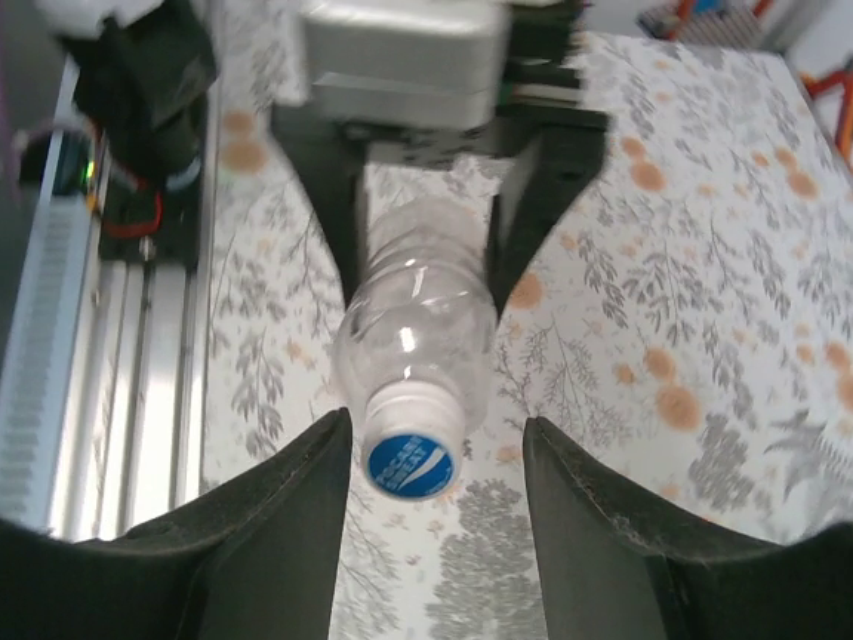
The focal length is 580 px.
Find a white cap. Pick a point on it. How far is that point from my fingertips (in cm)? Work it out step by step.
Where the fingertips would meet: pixel (437, 428), depth ≈ 14.9 cm
White cap: pixel (413, 430), depth ≈ 16.4 cm
Forward = object depth − fingertip depth = 16.4 − 14.9 = 1.5 cm
Right of the fingertips ≈ -0.7 cm
Down from the fingertips ≈ 0.3 cm
Total distance = √(forward² + right² + down²) = √(1.5² + (-0.7)² + 0.3²) = 1.7 cm
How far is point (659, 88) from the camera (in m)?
0.688
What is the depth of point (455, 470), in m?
0.170
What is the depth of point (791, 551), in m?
0.041
